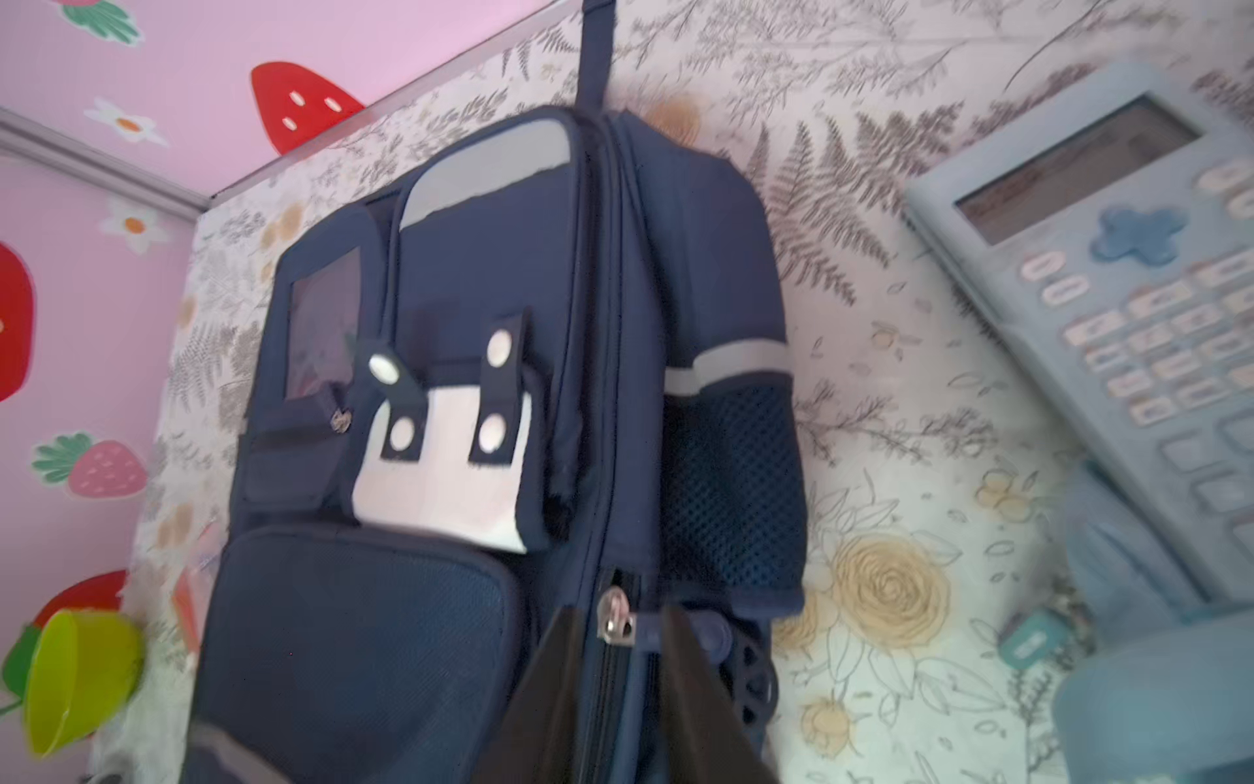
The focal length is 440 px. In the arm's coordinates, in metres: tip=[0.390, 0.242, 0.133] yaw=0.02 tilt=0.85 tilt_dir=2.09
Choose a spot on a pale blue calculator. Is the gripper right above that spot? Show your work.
Pale blue calculator: pixel (1086, 219)
Where the gripper would land: (705, 584)
Offset right in the picture: about 0.127 m
Offset up in the picture: about 0.108 m
Picture right, in the arm's axes = (cos(yaw), sin(yaw)) = (cos(0.02), sin(0.02)) = (1.000, 0.020)
Picture up, in the arm's axes = (-sin(yaw), cos(yaw)) = (-0.020, 1.000)
Move = offset right * picture right + offset up * picture up = 0.127 * (1.000, 0.020) + 0.108 * (-0.020, 1.000) = (0.125, 0.111) m
Goal = tip + move = (0.390, 0.242) + (0.125, 0.111) = (0.515, 0.353) m
Distance to move = sqrt(0.125^2 + 0.111^2) = 0.167 m
Lined up (within 0.02 m)? 0.167 >= 0.02, so no
